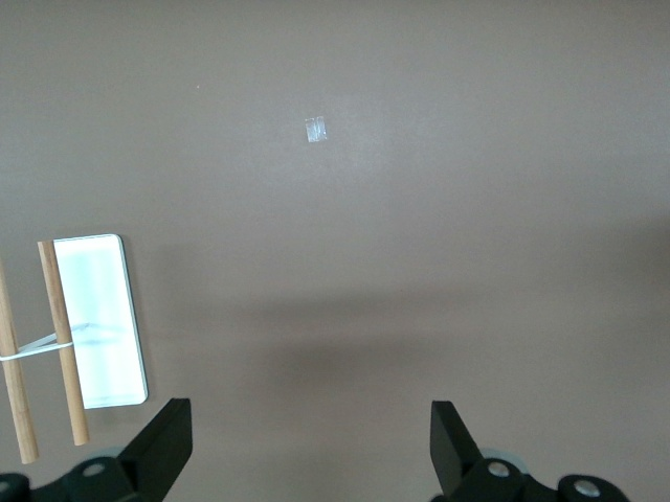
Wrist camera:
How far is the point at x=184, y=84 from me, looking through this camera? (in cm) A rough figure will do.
52 cm
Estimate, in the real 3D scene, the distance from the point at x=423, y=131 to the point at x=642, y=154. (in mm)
285 mm
